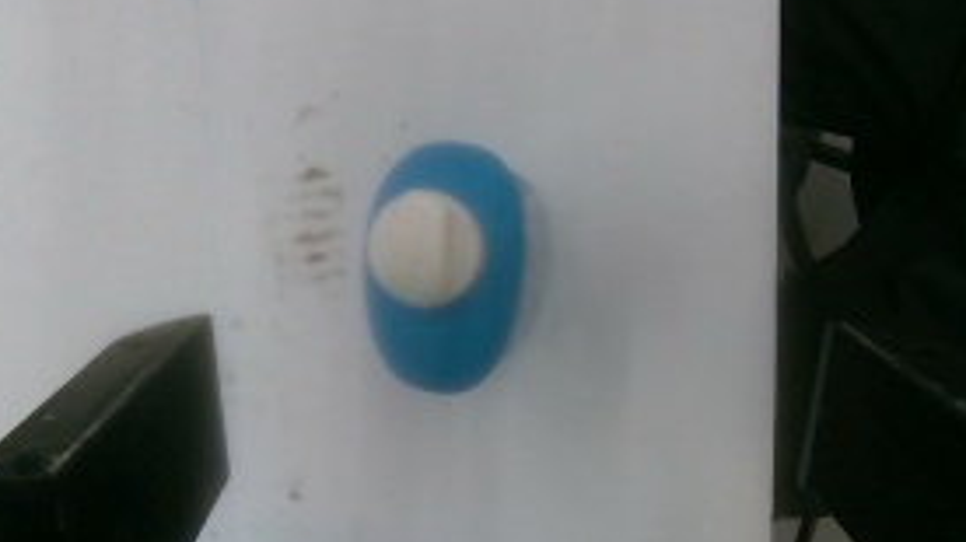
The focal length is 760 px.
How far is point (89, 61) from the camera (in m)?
0.434
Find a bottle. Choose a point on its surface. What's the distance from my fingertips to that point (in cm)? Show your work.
Where the fingertips would meet: pixel (502, 386), depth ≈ 11.4 cm
Bottle: pixel (449, 267), depth ≈ 21.3 cm
Forward = object depth - fingertip depth = 21.3 - 11.4 = 9.9 cm
Right of the fingertips ≈ -0.6 cm
Down from the fingertips ≈ -2.7 cm
Straight-line distance = √(forward² + right² + down²) = √(9.9² + (-0.6)² + (-2.7)²) = 10.3 cm
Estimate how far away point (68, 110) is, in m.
0.440
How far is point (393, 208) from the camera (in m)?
0.217
